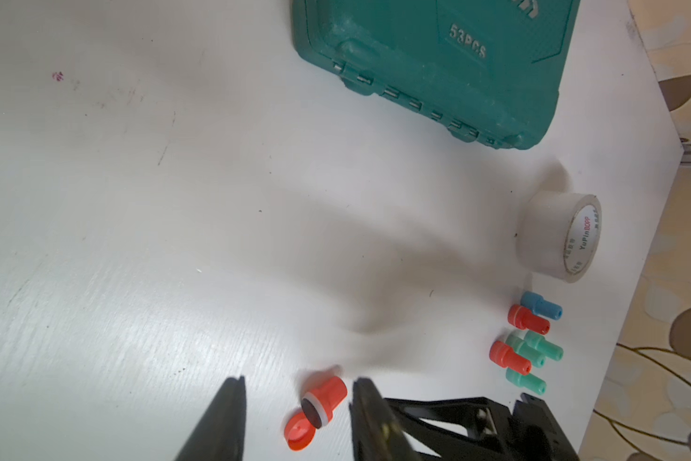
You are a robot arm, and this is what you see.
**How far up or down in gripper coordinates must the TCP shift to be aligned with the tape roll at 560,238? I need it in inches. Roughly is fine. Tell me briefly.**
You'd move 3 in down.

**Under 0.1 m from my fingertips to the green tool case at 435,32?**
no

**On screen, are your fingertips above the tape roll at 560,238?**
No.

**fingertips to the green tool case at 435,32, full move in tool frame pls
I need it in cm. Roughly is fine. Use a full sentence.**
Shift 9 cm to the right, 10 cm up and 16 cm forward.

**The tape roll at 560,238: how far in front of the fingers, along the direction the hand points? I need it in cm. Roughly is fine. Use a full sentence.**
Counting only the direction the gripper points, the tape roll at 560,238 is ahead of the jaw tips by 23 cm.

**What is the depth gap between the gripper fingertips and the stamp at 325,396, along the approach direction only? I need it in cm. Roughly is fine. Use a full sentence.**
Only counting the approach direction, the stamp at 325,396 is forward of the fingertip plane by 10 cm.

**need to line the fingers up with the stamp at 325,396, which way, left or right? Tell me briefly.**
Measured against the claw, the stamp at 325,396 lies right.

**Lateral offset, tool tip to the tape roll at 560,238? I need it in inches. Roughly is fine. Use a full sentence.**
The TCP must translate sideways to align with the tape roll at 560,238, by 11 in to the right.

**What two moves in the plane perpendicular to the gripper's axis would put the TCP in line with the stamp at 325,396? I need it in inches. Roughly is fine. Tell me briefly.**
It's 1 in to the right and 6 in down.

